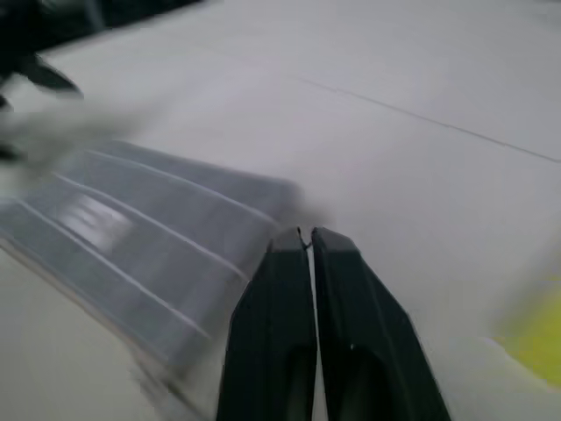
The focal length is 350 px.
Q: How far off is the spot at x=190, y=234 from whoever took this picture?
(A) 20.3 cm
(B) 36.2 cm
A: A
Q: the spot at x=149, y=155 further from lens than the spot at x=267, y=252
(A) Yes
(B) No
A: A
Q: camera to the spot at x=341, y=240 distance pls
(A) 3.9 cm
(B) 8.2 cm
A: B
Q: The spot at x=197, y=328 is how far from the camera?
(A) 16.6 cm
(B) 79.9 cm
(C) 175.3 cm
(D) 36.4 cm
A: A
Q: Does the camera see the spot at x=70, y=266 from a shorter distance than the spot at x=253, y=297?
(A) No
(B) Yes
A: A
